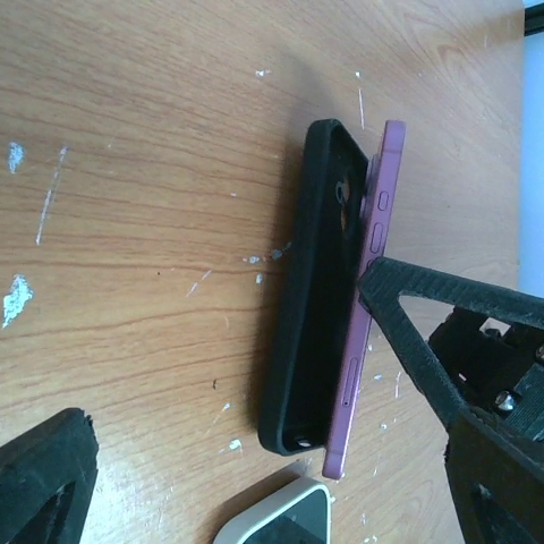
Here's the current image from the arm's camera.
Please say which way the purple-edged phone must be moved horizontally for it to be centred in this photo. left
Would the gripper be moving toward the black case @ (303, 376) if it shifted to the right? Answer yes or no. yes
